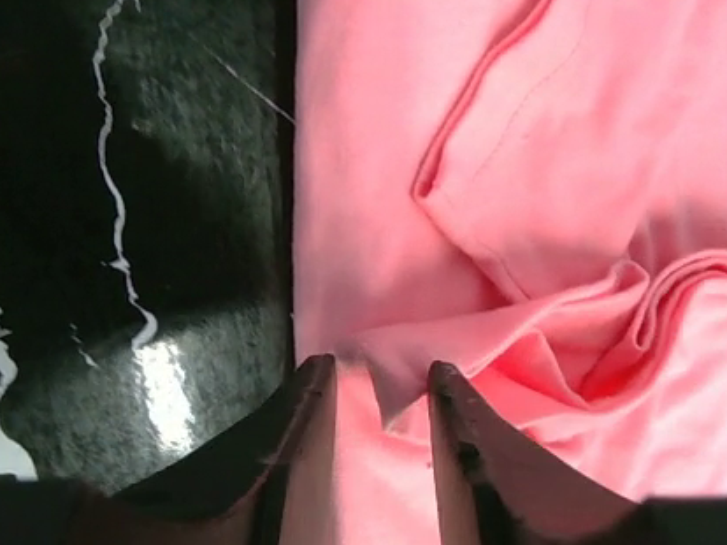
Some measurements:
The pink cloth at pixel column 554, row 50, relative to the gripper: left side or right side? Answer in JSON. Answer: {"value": "right"}
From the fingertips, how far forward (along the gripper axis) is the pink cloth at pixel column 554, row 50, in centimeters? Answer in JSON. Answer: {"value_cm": 7.5}
